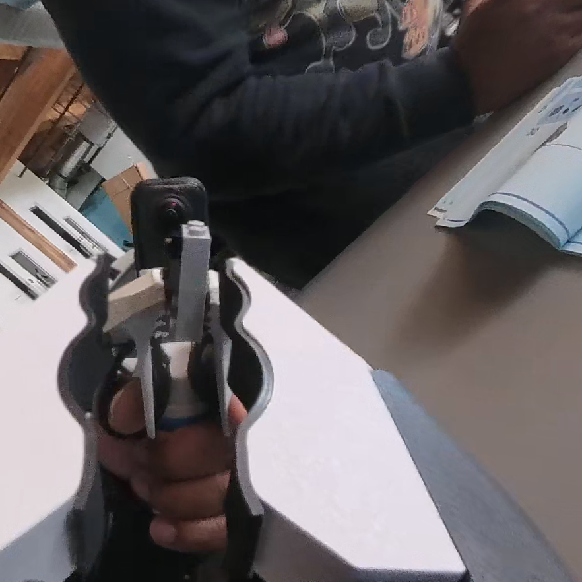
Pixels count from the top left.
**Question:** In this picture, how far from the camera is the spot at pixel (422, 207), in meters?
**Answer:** Depth: 0.50 m.

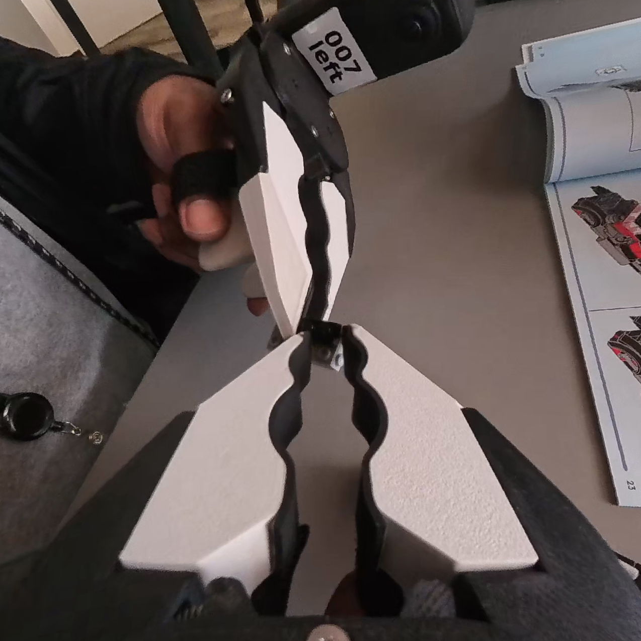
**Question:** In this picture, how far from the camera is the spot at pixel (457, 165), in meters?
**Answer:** Depth: 0.30 m.

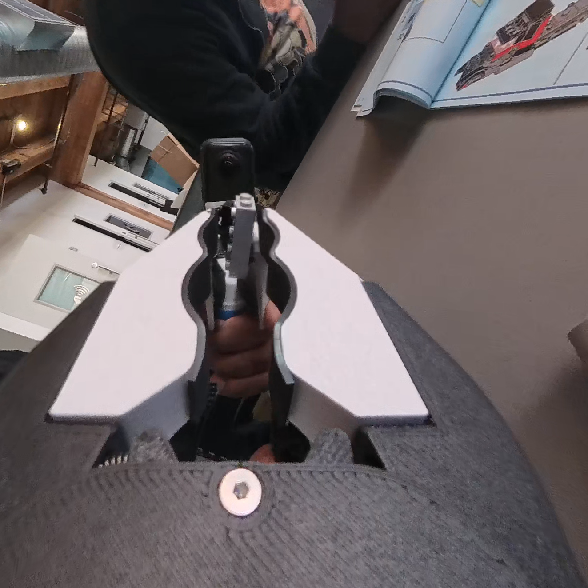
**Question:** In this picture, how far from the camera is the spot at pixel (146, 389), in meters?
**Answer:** Depth: 0.07 m.

